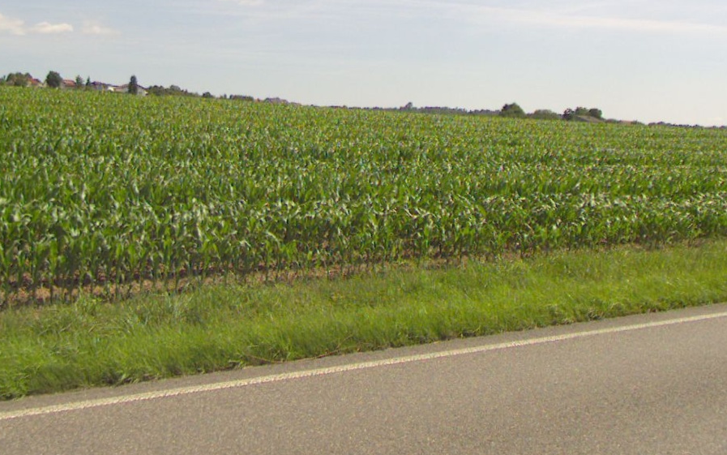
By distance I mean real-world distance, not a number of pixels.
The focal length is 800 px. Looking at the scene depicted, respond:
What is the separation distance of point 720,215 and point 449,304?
12331 mm

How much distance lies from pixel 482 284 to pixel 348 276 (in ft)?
6.39

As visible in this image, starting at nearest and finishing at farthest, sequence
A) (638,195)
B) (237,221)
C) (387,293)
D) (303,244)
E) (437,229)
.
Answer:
(387,293), (237,221), (303,244), (437,229), (638,195)

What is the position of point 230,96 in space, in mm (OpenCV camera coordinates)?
(-8010, -7595, 47078)

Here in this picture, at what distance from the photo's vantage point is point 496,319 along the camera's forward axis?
8207 millimetres

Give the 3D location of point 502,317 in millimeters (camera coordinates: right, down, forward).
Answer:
(1317, 834, 8302)

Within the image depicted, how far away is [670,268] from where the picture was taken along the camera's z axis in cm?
1183

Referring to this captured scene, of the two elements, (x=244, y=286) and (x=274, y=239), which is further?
(x=274, y=239)

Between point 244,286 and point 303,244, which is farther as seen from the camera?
point 303,244

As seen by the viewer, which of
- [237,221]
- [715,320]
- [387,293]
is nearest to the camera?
[715,320]

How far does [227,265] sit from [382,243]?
3.44m

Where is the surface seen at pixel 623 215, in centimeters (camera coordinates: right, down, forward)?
(462, -26, 1567)

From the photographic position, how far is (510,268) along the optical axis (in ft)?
39.6

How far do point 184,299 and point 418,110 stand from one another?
4264 cm

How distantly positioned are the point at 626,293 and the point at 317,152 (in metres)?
12.6

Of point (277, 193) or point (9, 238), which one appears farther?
point (277, 193)

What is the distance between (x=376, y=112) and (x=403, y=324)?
38.4 metres

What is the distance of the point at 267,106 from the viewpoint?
39918 millimetres

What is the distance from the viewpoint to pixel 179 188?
11.8 meters

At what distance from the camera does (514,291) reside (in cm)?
924

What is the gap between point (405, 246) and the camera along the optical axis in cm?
1377

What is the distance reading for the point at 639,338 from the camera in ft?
26.0

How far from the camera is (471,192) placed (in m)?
15.1
